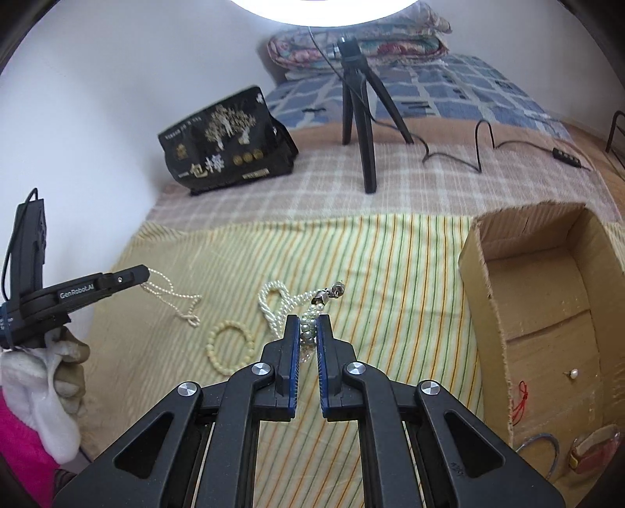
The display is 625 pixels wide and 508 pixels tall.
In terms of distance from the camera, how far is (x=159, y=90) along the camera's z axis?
1.357ft

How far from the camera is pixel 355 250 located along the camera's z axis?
24.2 cm

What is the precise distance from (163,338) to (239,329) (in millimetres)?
120

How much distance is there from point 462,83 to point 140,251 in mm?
958

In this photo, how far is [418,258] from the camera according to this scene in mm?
213

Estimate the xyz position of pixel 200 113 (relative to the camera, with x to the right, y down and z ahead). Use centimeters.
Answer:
(-17.2, -23.5, 30.7)

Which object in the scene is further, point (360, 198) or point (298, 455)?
point (360, 198)

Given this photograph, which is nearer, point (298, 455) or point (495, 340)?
point (495, 340)

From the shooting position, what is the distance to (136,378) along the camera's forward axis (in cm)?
23.4

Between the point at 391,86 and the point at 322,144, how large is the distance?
39.4 centimetres

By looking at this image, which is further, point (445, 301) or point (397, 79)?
point (397, 79)

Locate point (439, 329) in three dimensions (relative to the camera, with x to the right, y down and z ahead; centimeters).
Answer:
(11.0, 5.7, 17.3)

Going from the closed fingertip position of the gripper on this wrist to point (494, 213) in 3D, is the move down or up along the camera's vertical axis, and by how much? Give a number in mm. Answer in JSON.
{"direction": "up", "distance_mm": 72}

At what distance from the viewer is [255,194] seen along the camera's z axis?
1.175ft

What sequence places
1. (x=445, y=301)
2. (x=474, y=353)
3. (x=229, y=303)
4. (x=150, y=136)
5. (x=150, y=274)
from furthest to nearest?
(x=150, y=136) > (x=150, y=274) > (x=229, y=303) > (x=445, y=301) > (x=474, y=353)

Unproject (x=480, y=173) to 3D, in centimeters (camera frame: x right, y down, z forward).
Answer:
(23.2, -11.6, 24.6)

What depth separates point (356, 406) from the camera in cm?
6.0

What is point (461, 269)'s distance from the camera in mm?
182

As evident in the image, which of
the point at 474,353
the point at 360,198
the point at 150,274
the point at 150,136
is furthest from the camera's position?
the point at 150,136

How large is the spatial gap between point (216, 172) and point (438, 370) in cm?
41.3

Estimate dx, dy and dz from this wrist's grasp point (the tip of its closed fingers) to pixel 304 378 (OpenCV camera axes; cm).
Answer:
(-0.4, 6.3, 5.7)

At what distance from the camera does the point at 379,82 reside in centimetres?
23.7

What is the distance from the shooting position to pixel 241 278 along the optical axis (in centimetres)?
27.0

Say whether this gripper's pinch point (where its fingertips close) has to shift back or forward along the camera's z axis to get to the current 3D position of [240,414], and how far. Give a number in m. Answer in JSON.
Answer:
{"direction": "back", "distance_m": 0.079}

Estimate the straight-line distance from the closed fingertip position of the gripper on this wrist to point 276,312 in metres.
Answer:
0.109

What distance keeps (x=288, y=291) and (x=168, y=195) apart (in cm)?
42.9

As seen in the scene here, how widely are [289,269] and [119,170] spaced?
462 mm
